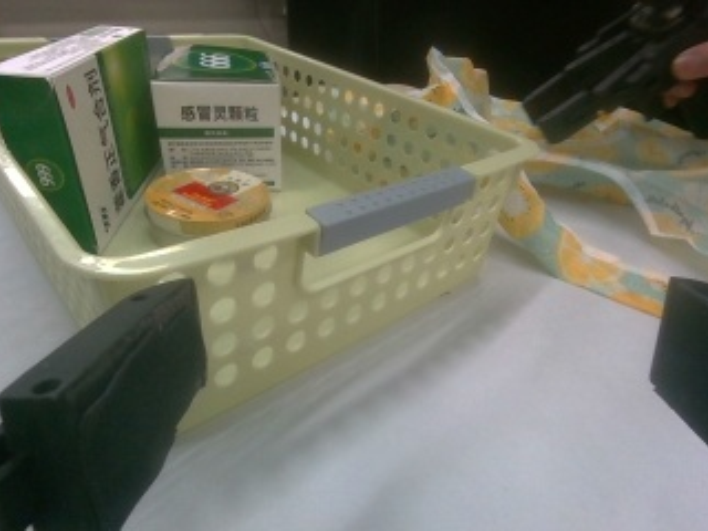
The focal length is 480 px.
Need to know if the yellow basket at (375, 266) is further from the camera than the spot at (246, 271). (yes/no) yes
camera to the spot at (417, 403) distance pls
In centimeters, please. 20.0 centimeters
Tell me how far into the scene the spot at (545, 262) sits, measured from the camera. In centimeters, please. 29.2 centimeters
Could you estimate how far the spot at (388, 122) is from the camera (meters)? 0.302 meters
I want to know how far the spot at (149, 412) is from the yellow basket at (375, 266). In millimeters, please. 134 millimeters
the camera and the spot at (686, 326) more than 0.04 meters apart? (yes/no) yes
